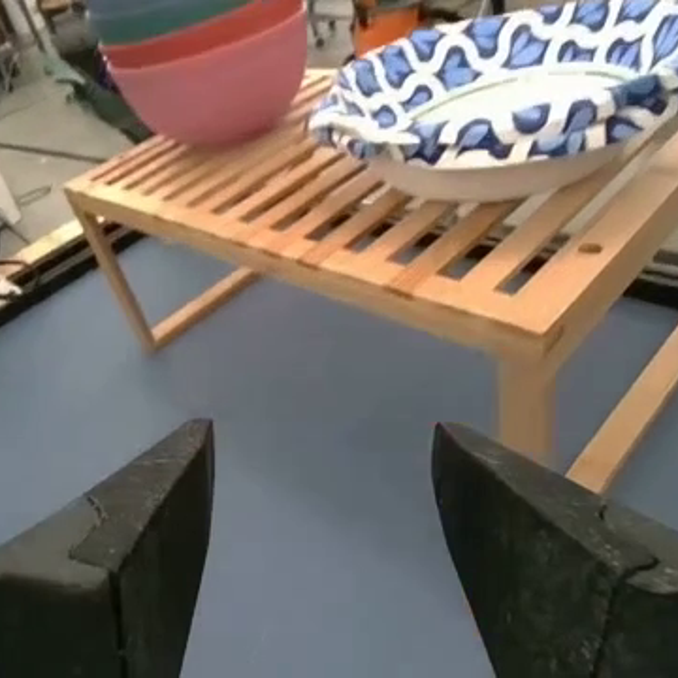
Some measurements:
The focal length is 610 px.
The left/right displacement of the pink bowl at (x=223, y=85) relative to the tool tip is 4.6cm left.
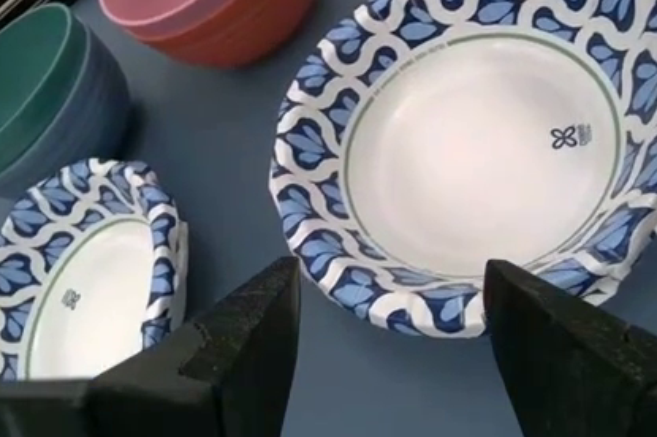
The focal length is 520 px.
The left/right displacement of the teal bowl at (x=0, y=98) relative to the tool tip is 30.0cm left.
